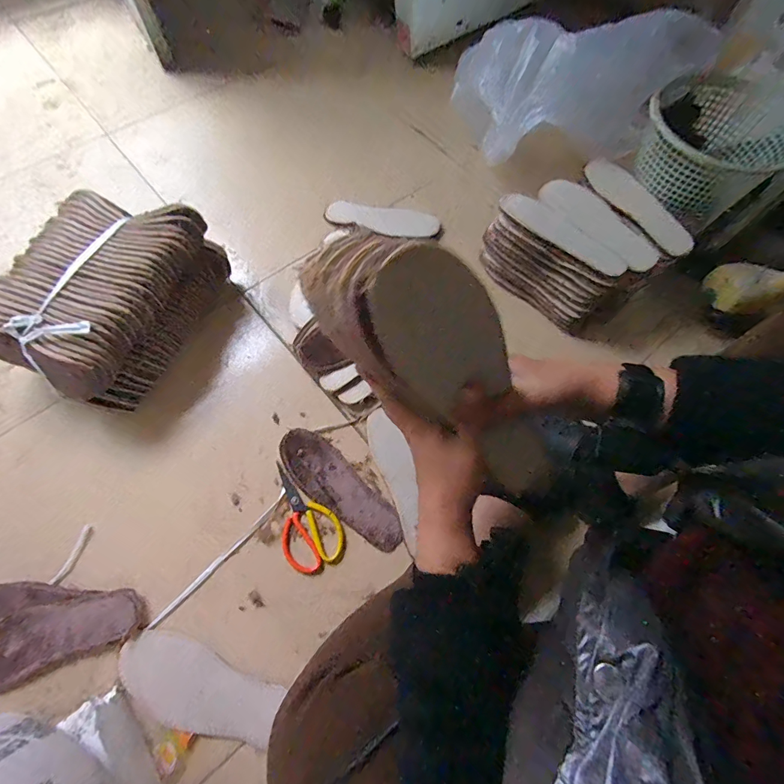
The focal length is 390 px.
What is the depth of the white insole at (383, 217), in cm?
82.7
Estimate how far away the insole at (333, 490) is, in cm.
61.9
